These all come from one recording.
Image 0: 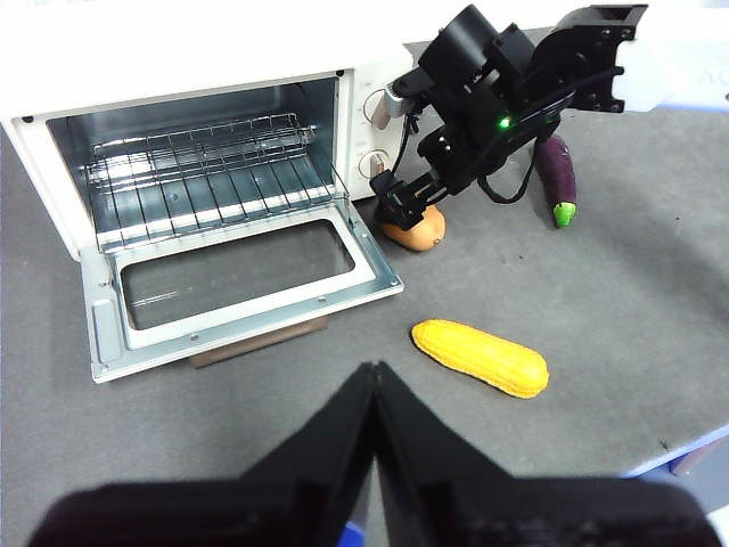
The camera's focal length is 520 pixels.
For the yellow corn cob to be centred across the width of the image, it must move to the left.
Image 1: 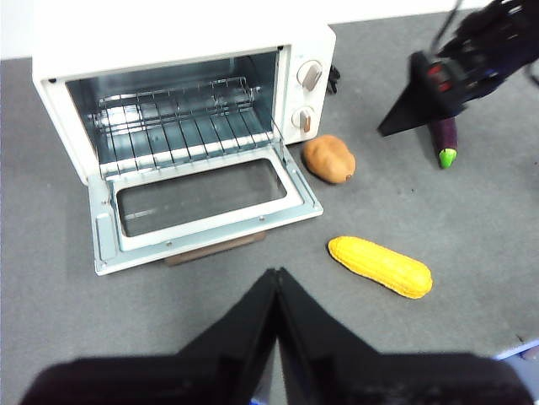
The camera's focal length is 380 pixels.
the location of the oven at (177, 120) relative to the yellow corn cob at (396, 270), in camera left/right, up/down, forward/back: 30.8 cm to the left, 21.7 cm up and 14.8 cm forward
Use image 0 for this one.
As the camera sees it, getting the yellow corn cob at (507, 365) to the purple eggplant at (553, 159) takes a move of 11.5 cm to the right, 23.9 cm up and 21.2 cm forward.
